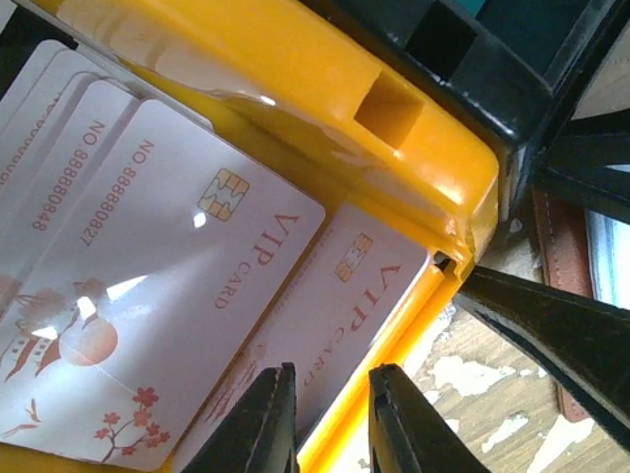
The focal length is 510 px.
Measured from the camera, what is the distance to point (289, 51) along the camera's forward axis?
56 millimetres

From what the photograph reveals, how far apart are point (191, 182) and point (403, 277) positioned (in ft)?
0.167

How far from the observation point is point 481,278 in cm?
12.3

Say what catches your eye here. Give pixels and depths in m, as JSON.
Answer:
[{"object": "orange bin", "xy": [303, 89], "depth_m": 0.058}]

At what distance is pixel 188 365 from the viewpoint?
0.131 meters

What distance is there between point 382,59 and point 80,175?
0.245 feet

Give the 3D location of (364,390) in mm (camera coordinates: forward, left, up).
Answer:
(112, -11, -33)

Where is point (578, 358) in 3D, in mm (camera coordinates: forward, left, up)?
(97, -50, -23)

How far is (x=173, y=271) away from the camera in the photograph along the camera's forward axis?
0.397 feet

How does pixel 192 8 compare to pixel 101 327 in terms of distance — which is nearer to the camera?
pixel 192 8

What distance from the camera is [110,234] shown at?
0.373 feet

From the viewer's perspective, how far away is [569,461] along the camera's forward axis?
0.195 m

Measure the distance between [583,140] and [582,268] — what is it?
6.4cm

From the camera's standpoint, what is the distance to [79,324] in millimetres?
119

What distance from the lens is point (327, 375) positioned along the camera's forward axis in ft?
0.348

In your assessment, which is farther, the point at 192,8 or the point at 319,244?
the point at 319,244

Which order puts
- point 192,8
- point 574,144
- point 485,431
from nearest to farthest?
point 192,8, point 574,144, point 485,431
